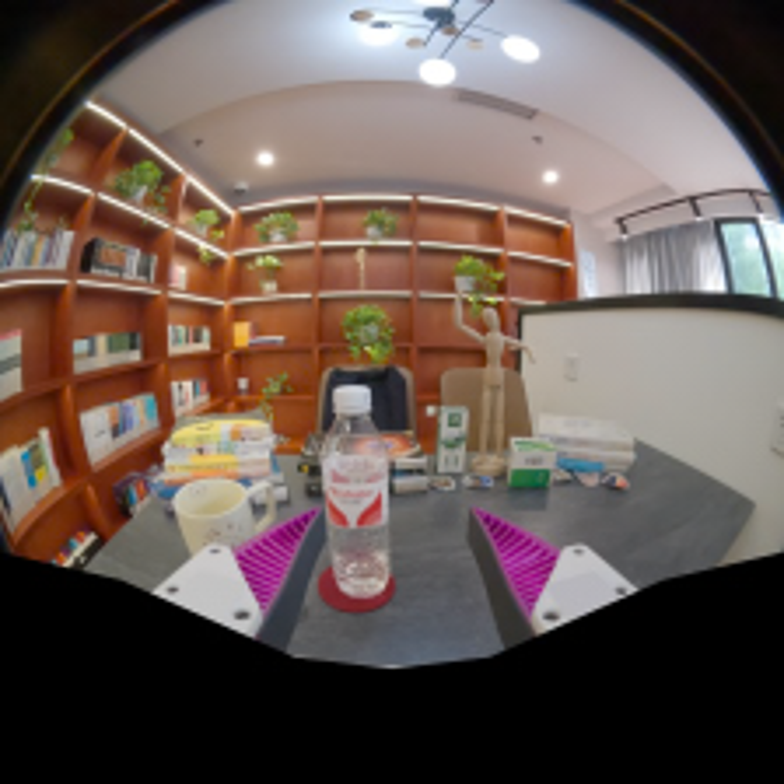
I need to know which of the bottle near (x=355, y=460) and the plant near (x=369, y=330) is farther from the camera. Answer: the plant
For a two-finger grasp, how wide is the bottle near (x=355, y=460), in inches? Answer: 2.0 in
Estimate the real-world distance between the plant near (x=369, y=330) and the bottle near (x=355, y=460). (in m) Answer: 2.176 m
